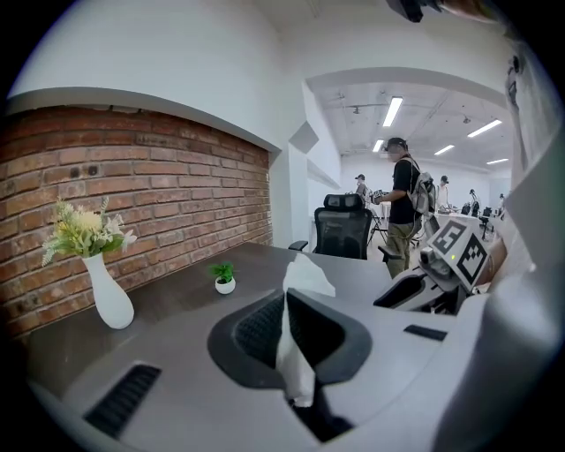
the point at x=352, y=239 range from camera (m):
1.074
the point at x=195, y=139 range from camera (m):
0.505
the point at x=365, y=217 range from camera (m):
1.063
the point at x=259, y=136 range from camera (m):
0.723
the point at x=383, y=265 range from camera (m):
0.489
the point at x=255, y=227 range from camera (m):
0.970
